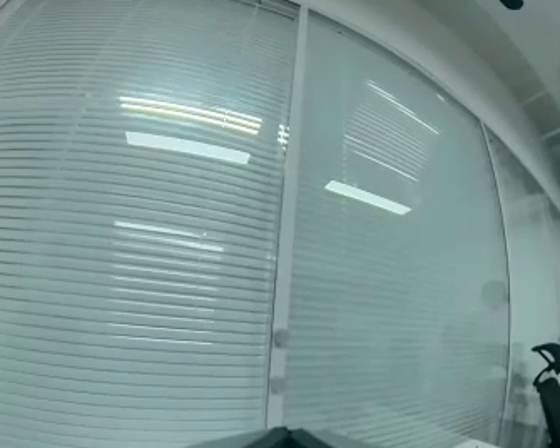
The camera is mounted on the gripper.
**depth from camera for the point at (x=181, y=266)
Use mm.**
469 millimetres

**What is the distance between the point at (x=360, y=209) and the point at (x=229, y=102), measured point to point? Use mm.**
426 millimetres

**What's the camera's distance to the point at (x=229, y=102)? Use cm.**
64.3 centimetres

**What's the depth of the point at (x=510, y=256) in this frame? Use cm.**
95.3 centimetres

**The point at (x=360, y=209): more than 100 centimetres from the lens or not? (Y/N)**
N

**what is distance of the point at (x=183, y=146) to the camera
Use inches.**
22.0 inches

